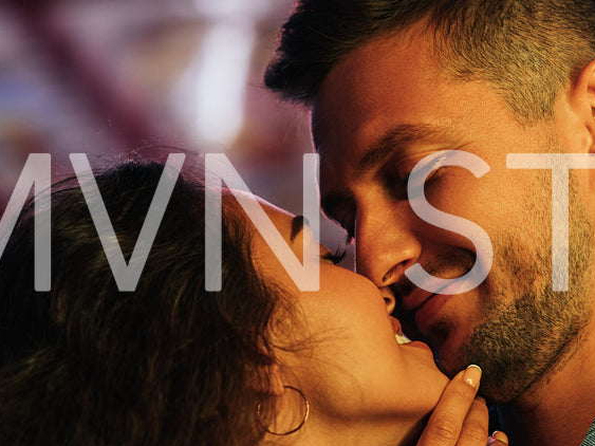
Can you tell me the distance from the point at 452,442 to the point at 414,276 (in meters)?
0.27

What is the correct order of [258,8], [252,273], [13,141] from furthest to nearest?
[13,141]
[258,8]
[252,273]

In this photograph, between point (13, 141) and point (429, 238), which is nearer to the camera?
point (429, 238)

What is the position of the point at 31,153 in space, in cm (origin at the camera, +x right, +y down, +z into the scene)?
(-168, -44, 757)

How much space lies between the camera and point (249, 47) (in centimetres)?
612

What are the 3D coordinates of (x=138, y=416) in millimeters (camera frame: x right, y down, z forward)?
(-205, 253, 1535)

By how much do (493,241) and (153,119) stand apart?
5390 millimetres

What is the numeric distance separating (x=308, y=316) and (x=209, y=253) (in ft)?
0.57

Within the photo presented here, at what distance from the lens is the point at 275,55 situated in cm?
209

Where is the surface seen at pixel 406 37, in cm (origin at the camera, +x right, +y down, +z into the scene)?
(18, -30, 189)

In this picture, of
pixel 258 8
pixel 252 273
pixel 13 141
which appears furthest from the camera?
pixel 13 141

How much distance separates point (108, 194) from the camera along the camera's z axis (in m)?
1.81

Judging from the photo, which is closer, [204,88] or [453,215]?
[453,215]

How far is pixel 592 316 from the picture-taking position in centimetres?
181

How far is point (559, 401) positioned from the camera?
180cm

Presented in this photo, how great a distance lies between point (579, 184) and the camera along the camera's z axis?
1836 millimetres

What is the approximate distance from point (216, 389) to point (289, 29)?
2.33ft

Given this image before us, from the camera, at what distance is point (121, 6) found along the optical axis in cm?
578

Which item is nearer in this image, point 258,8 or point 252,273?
point 252,273

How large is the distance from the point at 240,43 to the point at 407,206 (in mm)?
4393

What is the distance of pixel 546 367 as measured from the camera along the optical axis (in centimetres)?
179

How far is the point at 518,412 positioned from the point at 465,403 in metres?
0.14

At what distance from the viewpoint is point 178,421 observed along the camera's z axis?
154 cm
